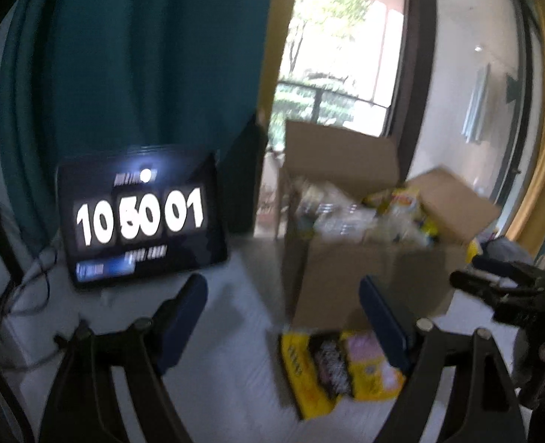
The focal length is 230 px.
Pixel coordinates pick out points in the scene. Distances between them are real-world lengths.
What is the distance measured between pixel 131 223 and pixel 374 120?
2256mm

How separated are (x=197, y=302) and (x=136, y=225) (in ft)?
0.722

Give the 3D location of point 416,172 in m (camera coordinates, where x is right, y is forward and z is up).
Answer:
(1.515, 2.038, 0.513)

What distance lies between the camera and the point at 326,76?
5.353 feet

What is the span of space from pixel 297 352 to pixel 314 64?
199.7cm

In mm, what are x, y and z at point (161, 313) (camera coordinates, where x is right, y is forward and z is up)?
(-45, 80, -37)

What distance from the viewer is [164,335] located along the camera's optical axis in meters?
0.069

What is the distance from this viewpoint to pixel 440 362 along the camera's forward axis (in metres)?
0.047

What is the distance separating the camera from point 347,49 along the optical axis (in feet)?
4.938

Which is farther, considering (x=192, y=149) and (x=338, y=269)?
(x=192, y=149)

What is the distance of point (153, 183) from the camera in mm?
276

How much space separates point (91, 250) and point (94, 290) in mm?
55

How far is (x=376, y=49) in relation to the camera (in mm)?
1509

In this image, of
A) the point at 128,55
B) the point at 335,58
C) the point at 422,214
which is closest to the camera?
the point at 128,55

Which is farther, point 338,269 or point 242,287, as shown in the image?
point 242,287

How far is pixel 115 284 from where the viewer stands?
0.807 ft

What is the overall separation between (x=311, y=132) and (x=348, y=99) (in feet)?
5.664

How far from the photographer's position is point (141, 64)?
0.707 ft

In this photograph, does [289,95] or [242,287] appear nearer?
[242,287]

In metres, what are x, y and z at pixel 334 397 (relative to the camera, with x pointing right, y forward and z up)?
(0.060, 0.174, -0.179)

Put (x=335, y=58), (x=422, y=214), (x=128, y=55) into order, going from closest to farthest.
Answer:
(x=128, y=55) < (x=422, y=214) < (x=335, y=58)

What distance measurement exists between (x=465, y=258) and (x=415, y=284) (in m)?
0.106

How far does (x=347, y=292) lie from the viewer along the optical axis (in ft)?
0.758
